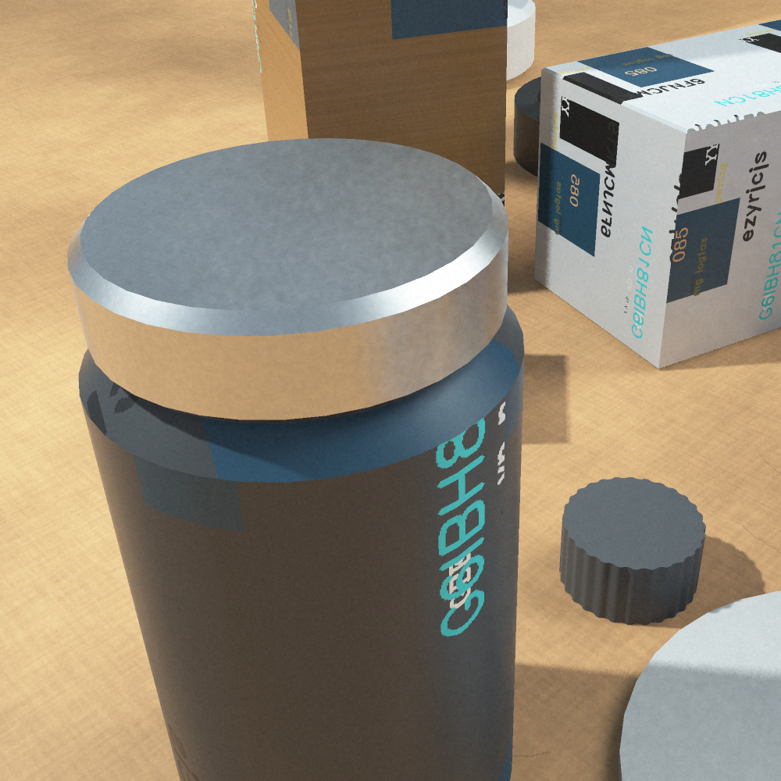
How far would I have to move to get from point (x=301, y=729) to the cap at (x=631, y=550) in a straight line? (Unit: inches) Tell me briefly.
About 4.0 inches, straight-line.
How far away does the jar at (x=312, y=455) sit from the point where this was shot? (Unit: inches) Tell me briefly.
Close to 4.6 inches.
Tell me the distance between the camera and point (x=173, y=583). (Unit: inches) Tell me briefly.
5.2 inches.
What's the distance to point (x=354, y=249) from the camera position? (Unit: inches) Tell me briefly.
Close to 4.7 inches.
